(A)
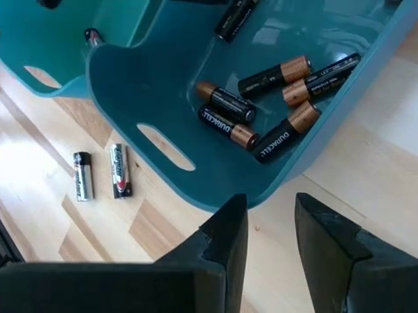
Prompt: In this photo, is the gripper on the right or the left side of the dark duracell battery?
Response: Left.

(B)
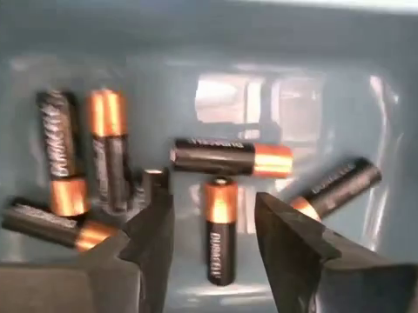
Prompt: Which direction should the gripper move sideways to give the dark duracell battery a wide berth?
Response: Left.

